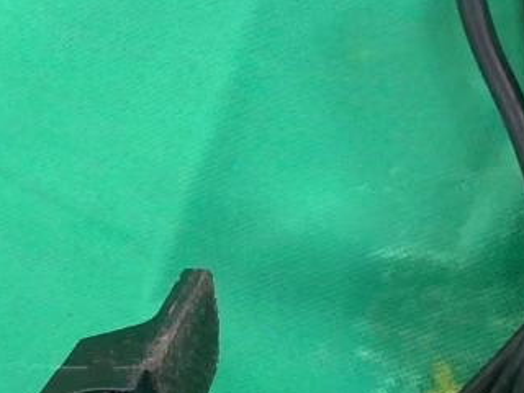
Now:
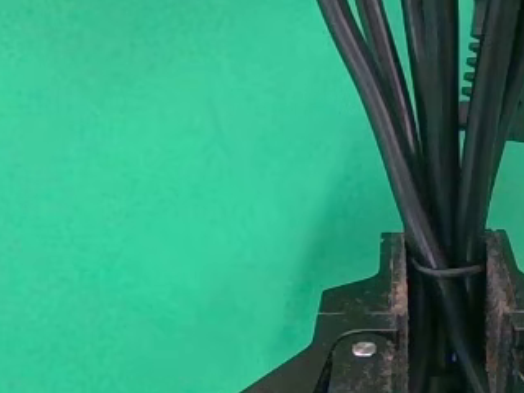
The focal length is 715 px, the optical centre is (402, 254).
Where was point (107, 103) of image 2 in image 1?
out of view
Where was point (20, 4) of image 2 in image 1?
out of view
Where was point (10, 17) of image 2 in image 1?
out of view
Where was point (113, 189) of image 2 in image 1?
out of view
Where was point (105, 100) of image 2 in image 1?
out of view
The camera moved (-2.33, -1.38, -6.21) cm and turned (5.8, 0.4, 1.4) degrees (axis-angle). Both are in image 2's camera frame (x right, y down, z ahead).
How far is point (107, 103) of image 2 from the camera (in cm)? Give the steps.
Same point in image 1: out of view, so can't triangulate
Depth ≈ 26.6 cm
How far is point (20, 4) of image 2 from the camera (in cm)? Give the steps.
Same point in image 1: out of view, so can't triangulate
Depth ≈ 27.4 cm
